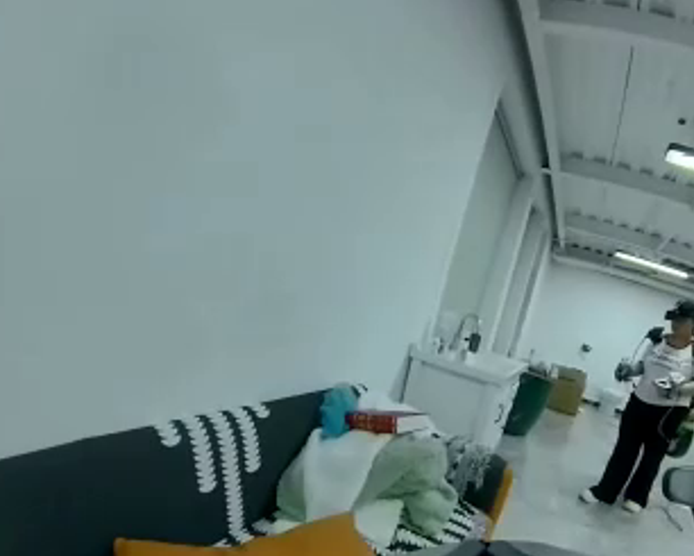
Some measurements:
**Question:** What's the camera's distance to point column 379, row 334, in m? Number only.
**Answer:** 1.386

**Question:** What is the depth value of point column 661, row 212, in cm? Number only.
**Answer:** 277.0

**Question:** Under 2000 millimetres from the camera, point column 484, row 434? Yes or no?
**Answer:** yes

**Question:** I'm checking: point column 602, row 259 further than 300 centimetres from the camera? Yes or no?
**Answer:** yes

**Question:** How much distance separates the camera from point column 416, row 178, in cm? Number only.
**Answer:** 137.7

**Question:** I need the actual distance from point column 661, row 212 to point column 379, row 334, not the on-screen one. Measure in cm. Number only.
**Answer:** 358.6

